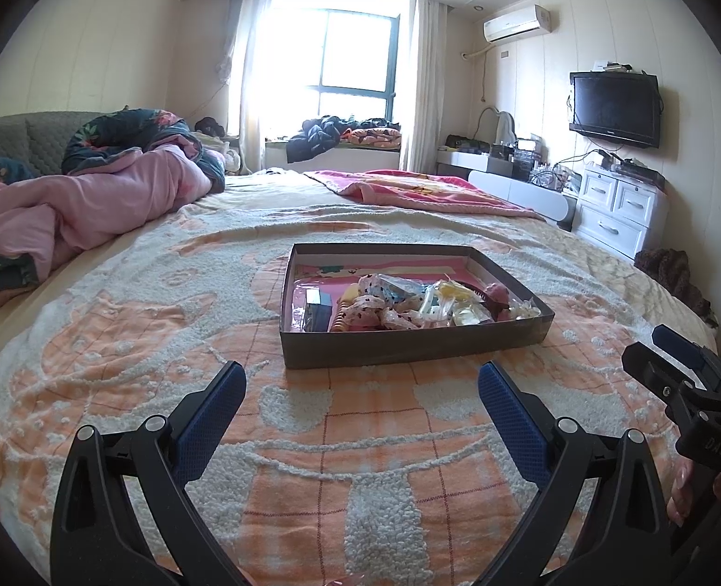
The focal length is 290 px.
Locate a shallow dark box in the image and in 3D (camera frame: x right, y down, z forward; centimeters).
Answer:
[407,346], at (4.2, 4.8, 25.2)

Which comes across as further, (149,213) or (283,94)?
(283,94)

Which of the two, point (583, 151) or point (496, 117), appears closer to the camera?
point (583, 151)

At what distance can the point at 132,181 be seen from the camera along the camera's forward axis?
0.56 m

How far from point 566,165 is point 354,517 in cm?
243.2

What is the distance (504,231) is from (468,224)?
0.14 m

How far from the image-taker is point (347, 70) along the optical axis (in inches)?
106.61

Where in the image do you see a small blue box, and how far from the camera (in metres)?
(318, 307), 0.261 metres

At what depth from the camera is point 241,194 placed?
1016mm

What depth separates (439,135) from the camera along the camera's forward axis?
8.951ft

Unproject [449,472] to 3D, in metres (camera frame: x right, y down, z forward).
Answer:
(0.057, 0.116, 0.152)

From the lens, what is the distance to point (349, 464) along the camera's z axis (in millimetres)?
161

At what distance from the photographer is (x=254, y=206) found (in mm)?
817

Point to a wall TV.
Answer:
(614, 109)

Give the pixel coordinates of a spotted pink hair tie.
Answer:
(384, 311)

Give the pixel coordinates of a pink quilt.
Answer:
[82, 209]

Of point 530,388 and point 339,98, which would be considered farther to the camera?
point 339,98

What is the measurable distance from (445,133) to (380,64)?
4.187 feet

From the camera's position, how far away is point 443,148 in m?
2.74

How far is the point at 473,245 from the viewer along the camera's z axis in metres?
0.60

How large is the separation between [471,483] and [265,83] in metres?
3.05

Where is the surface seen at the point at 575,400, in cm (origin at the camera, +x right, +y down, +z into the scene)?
(20.5, 10.4, 20.2)

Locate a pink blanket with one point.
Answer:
(417, 191)
